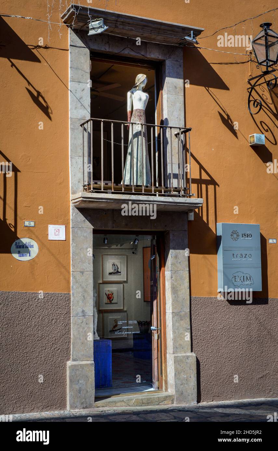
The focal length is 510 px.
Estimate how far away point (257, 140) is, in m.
8.734
